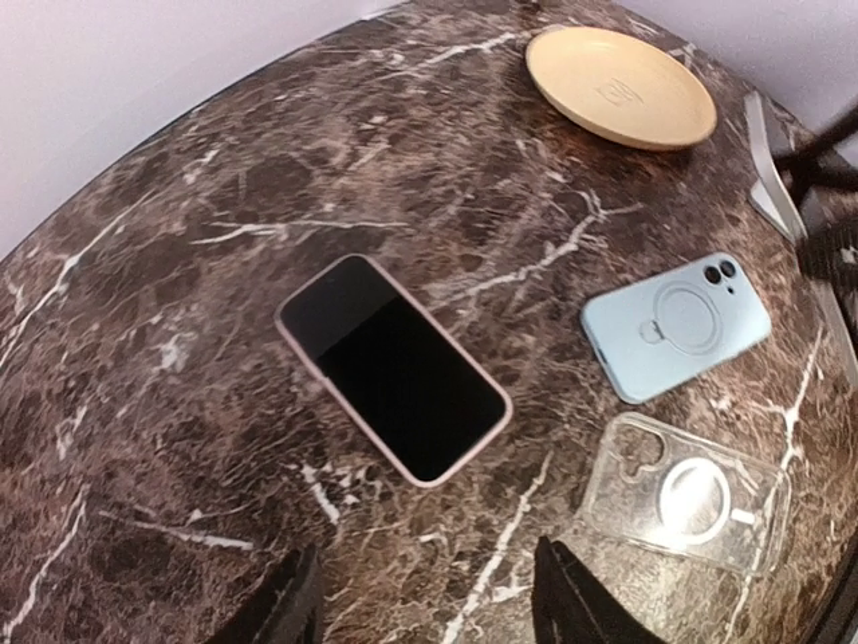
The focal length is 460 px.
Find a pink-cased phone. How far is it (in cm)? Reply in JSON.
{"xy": [394, 365], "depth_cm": 27.1}
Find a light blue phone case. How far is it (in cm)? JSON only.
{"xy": [679, 325], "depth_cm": 27.9}
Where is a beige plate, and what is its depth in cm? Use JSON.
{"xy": [620, 86], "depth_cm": 40.4}
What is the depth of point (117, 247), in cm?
33.2
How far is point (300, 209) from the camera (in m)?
0.340
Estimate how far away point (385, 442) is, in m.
0.252
